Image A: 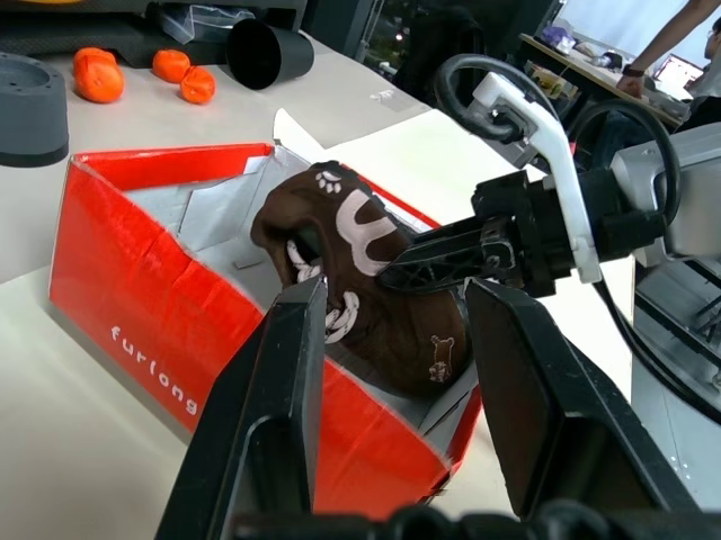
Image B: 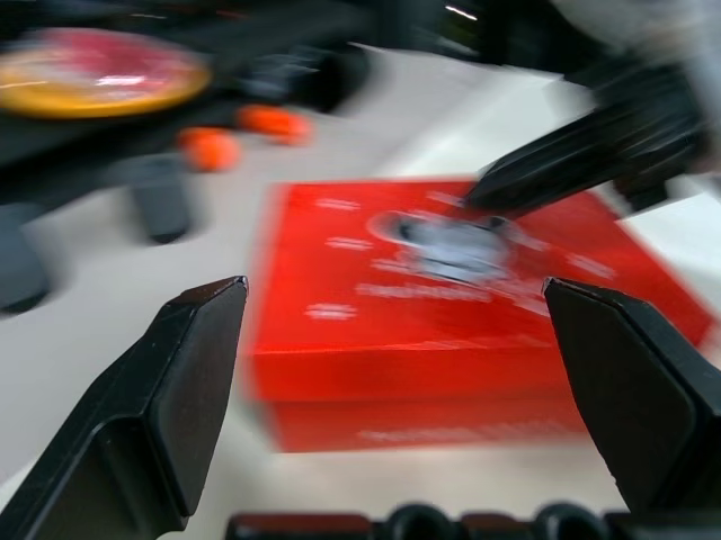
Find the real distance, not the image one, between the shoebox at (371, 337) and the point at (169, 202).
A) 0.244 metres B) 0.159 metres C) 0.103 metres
A
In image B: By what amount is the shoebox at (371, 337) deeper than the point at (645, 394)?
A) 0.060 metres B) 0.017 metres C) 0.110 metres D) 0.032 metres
C
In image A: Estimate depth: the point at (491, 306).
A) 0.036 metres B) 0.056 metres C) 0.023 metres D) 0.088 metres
D
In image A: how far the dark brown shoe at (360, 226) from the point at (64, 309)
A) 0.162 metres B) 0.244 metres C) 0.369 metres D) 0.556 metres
A
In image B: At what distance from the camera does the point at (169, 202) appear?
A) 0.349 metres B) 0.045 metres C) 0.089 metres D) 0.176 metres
A
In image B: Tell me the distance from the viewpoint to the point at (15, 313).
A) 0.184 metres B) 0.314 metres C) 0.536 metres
B
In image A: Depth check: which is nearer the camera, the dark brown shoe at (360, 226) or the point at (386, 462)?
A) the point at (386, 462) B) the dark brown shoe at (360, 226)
A
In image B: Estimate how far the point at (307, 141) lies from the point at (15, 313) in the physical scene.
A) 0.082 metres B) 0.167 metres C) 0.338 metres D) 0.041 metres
C
